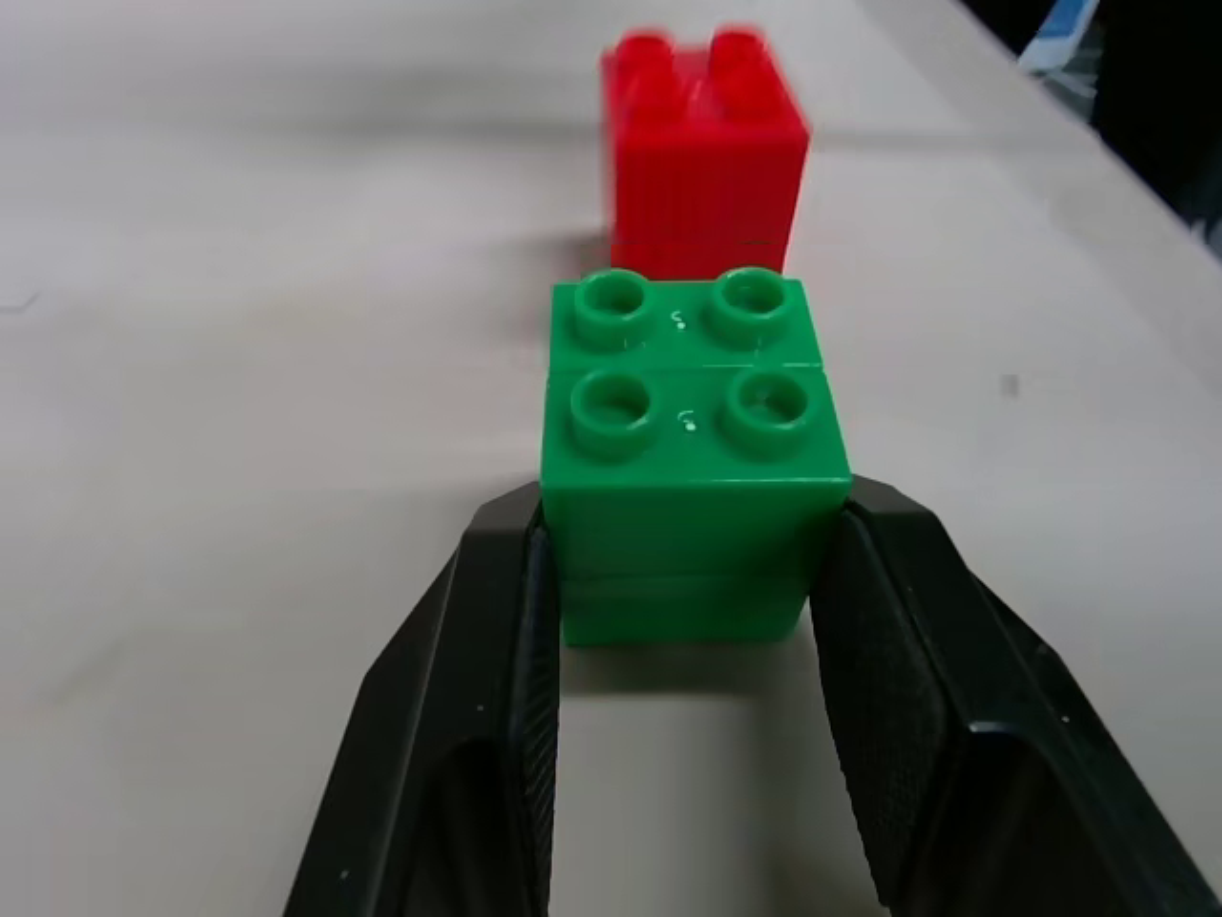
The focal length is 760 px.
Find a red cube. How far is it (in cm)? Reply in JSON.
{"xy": [707, 128], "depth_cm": 11.5}
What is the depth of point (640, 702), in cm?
9.2
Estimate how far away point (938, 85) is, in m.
0.213
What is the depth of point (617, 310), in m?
0.101
